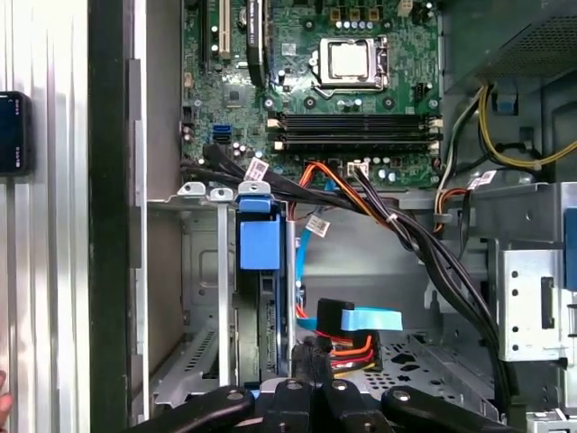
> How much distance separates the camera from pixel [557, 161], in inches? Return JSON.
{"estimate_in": 13}
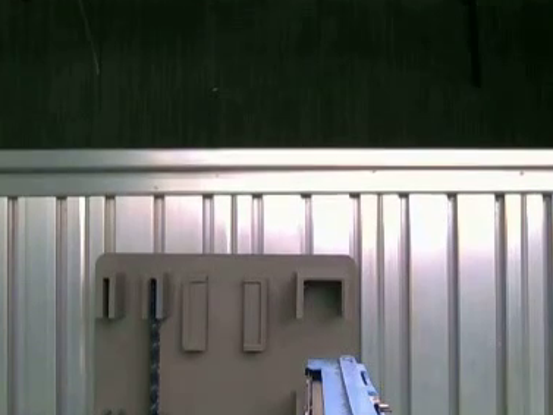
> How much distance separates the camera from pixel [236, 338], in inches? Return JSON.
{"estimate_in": 18}
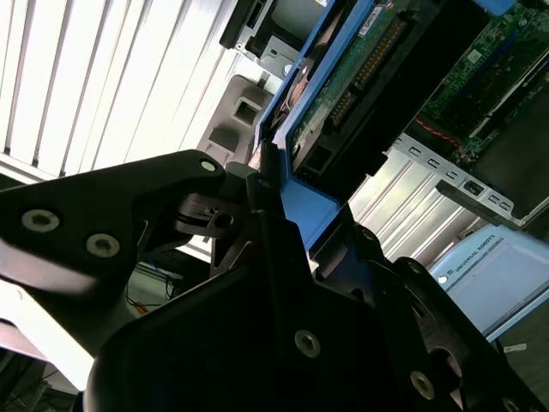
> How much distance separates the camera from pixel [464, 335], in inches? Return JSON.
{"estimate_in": 4}
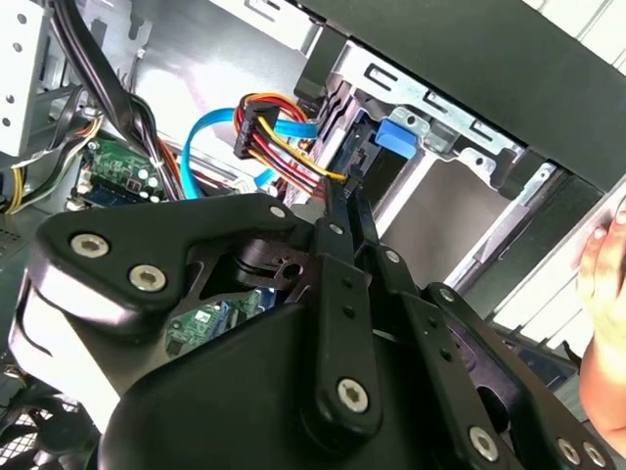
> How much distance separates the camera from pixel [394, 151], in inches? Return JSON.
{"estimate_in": 6}
